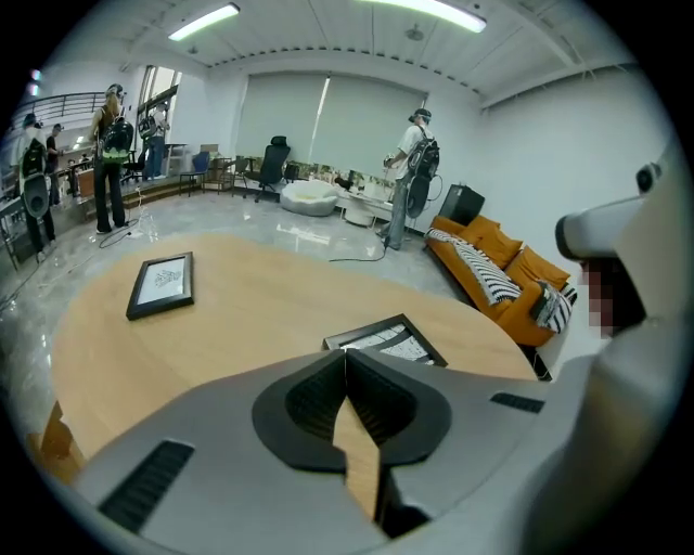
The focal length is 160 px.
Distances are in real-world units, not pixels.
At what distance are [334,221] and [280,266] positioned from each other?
2.070m

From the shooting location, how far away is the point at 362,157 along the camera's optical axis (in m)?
2.538

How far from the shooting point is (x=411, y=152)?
1.368 metres

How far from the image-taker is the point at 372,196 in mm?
2075

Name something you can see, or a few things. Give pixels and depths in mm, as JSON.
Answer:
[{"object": "black office chair", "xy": [275, 162], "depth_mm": 2355}, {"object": "white beanbag", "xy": [309, 197], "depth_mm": 2285}, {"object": "backpack", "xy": [413, 172], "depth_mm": 1434}]

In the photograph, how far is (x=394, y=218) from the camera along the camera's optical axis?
1737mm

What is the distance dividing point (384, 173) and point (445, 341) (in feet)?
10.188

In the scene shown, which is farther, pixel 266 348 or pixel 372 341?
pixel 372 341

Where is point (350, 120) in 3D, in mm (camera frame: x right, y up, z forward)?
(98, 2617, 2207)

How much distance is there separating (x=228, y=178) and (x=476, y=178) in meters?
4.548

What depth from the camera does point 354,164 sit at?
2.610 meters

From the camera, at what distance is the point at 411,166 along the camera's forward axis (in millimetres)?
1402

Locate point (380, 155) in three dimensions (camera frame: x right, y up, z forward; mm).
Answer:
(615, 2062, 2480)

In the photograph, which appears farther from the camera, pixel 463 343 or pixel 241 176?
pixel 241 176

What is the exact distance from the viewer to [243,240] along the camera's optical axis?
0.374 meters

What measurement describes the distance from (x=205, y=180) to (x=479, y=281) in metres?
4.535

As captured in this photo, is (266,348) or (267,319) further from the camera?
(267,319)

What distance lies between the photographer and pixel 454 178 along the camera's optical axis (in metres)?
2.279
